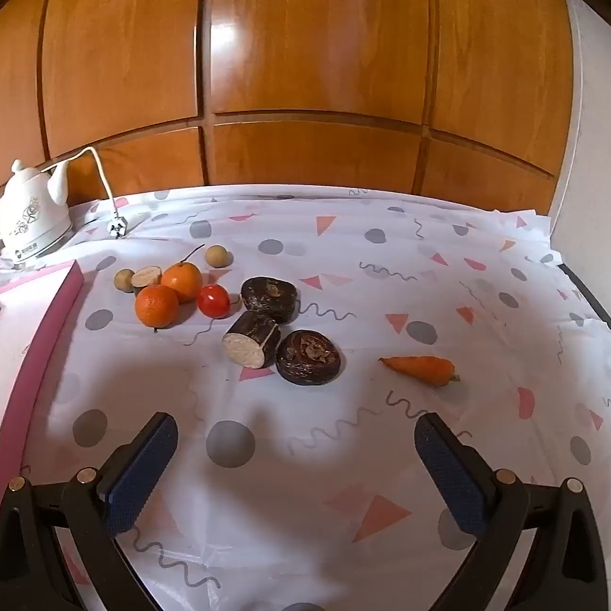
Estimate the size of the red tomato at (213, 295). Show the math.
Physical size ≈ 2.9 cm
Endpoints: (213, 284), (213, 317)
Size in the image = 317 - 284 = 33 px
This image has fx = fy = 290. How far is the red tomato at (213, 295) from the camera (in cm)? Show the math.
Depth = focal length × physical size / size in the image = 290 × 2.9 / 33 = 25.5 cm
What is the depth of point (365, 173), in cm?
45.0
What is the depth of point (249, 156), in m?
0.432
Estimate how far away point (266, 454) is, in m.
0.157
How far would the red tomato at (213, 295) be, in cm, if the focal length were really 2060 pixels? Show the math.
Depth = focal length × physical size / size in the image = 2060 × 2.9 / 33 = 181.0 cm
